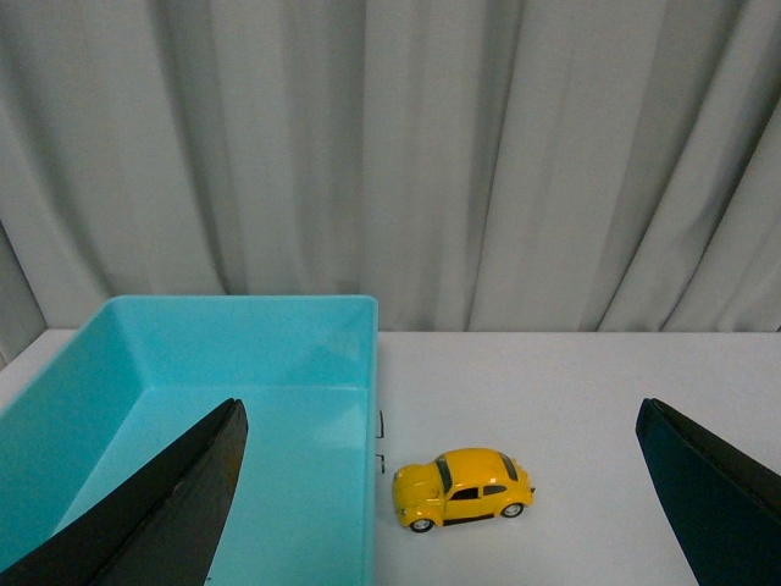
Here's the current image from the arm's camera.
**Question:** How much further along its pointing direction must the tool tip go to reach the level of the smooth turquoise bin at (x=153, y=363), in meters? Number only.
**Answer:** 0.296

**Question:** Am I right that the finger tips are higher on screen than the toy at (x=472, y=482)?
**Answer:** yes

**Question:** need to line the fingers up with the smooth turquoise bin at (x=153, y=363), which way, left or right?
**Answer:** left

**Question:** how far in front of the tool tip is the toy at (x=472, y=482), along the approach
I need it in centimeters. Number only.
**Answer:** 15.7

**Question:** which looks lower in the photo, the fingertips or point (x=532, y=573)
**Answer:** point (x=532, y=573)

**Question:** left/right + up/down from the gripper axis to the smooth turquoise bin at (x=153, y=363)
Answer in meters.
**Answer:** left 0.236; down 0.216

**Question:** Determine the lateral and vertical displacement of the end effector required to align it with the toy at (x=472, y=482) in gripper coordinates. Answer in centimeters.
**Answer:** right 5.0; down 21.6

